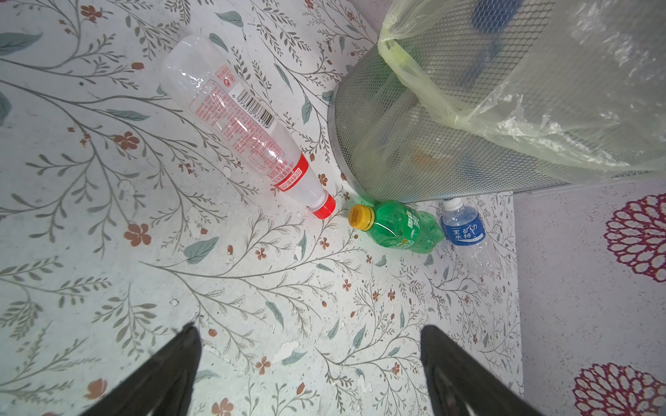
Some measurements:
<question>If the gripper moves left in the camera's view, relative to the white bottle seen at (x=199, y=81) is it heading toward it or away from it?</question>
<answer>Toward it</answer>
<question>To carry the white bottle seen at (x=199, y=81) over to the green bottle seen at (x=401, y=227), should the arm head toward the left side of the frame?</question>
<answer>No</answer>
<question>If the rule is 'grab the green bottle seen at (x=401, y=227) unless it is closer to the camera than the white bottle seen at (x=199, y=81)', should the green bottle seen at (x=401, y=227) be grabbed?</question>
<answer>Yes</answer>
